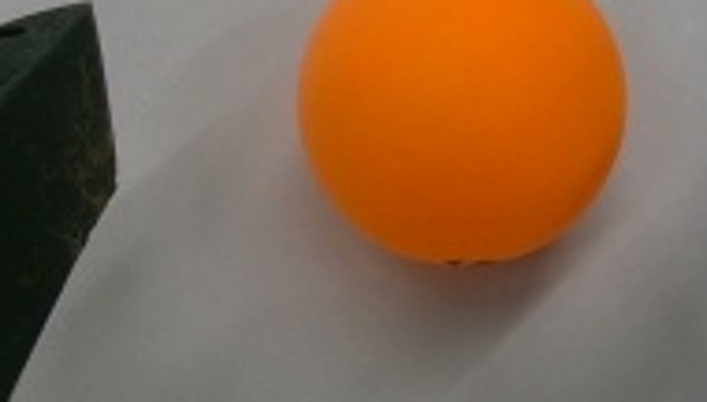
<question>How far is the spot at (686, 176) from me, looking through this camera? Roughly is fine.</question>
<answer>Around 12 centimetres</answer>
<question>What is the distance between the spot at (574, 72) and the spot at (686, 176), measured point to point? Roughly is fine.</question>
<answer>Around 4 centimetres</answer>
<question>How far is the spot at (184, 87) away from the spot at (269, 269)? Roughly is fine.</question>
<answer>Around 3 centimetres</answer>
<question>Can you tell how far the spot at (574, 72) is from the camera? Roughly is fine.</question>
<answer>Around 9 centimetres</answer>
